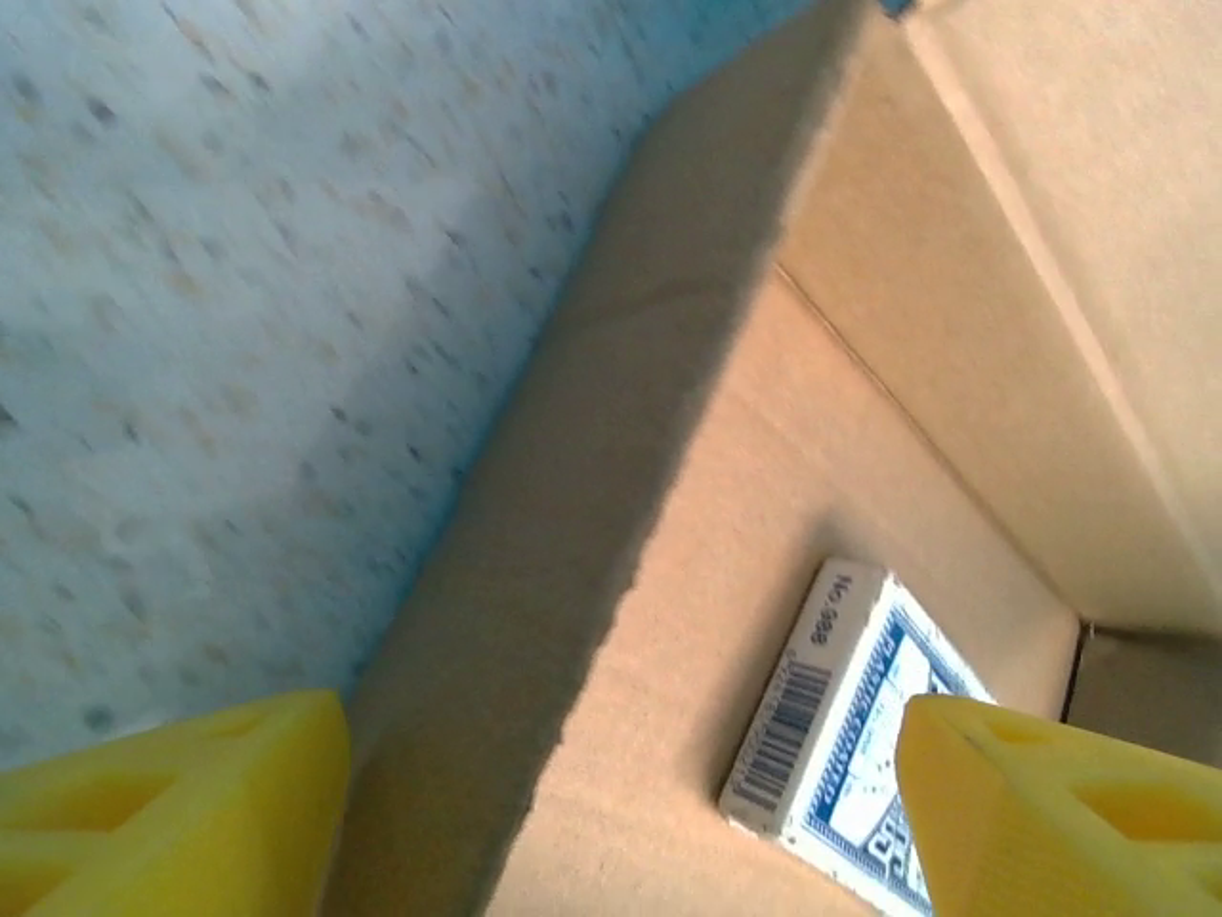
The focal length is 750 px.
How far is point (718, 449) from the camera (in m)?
0.157
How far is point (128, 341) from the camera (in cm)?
9.6
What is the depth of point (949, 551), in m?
0.220
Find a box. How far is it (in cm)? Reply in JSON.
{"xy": [812, 788], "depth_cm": 15.5}
